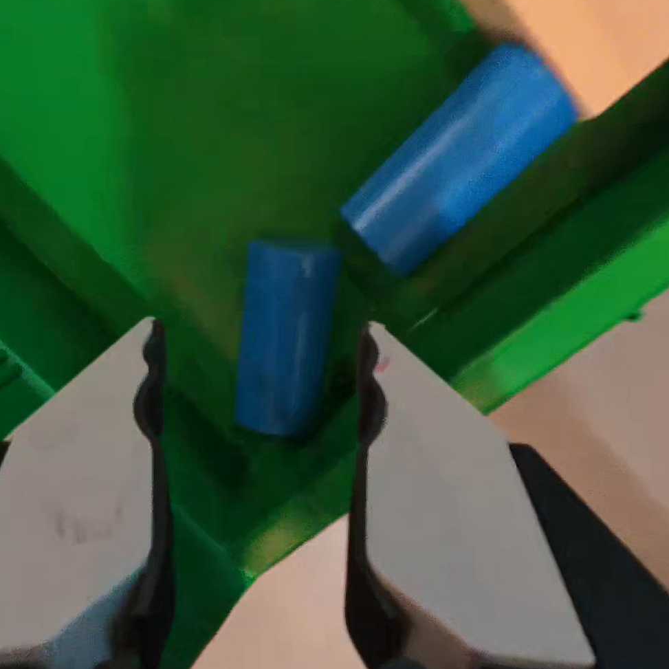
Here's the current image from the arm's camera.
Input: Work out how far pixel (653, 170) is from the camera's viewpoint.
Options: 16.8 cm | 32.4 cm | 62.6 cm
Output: 16.8 cm
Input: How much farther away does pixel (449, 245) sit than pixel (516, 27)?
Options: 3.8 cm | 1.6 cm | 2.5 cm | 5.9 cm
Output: 3.8 cm
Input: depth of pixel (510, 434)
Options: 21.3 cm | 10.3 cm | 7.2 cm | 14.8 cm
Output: 21.3 cm
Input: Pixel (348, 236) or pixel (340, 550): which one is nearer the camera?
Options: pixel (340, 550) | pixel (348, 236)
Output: pixel (348, 236)
